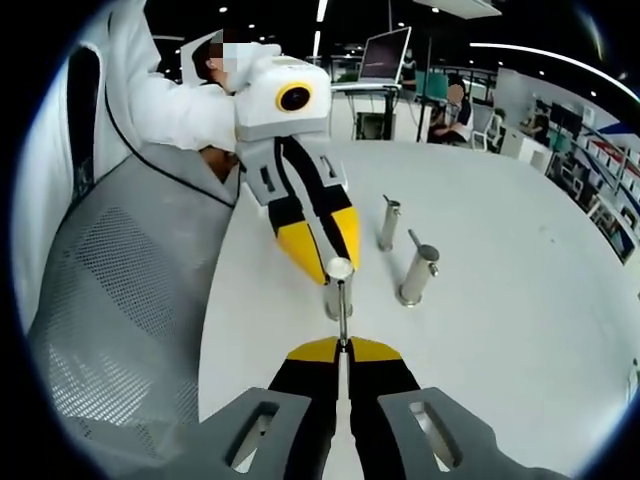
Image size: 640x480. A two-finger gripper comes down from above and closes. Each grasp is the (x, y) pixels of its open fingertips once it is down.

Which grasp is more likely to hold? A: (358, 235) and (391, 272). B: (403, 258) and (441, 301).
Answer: B

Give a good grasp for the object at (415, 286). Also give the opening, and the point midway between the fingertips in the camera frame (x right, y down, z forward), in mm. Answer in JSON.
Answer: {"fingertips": [[398, 288], [440, 271]], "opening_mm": 49, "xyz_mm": [77, 30, 172]}

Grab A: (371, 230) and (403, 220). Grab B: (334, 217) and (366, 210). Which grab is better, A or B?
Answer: A

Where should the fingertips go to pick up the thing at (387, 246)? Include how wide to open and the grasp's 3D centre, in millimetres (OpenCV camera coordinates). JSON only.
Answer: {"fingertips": [[373, 226], [405, 229]], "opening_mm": 36, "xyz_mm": [62, -19, 226]}

